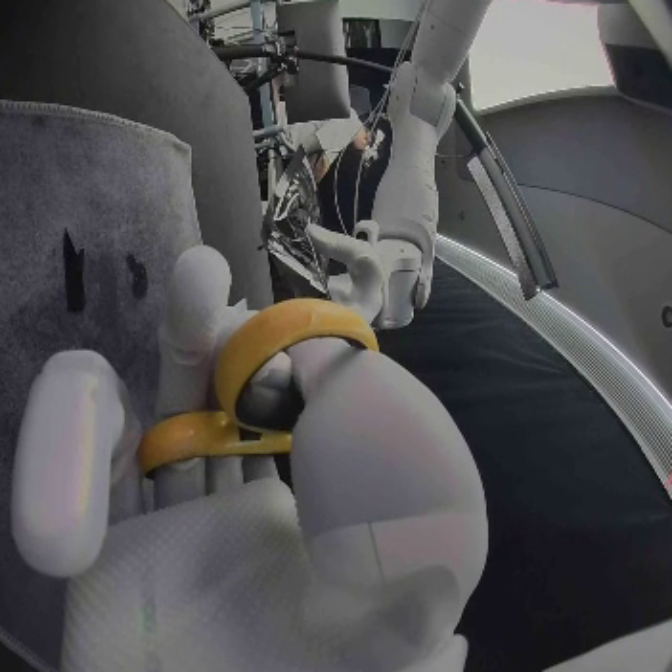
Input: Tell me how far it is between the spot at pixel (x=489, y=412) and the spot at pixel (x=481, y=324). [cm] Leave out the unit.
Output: 81.5
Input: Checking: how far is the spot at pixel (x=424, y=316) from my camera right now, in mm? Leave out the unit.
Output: 1816
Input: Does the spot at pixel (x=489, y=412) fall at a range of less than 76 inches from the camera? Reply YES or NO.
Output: YES
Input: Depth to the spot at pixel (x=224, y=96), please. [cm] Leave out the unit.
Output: 38.1
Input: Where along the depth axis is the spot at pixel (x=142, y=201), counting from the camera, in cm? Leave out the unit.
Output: 16.7
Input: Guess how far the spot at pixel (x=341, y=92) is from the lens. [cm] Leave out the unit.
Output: 118.4
